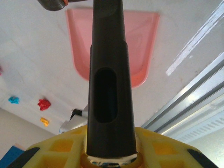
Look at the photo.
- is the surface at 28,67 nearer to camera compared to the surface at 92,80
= No.
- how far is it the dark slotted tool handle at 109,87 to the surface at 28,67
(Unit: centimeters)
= 40.1
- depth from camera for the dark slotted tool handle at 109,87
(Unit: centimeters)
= 7.9
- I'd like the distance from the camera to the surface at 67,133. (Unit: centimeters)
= 8.1
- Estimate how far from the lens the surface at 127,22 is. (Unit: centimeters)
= 20.9
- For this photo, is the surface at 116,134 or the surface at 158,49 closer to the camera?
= surface at 116,134
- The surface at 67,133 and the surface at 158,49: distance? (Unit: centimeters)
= 19.4
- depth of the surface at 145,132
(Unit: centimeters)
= 8.3
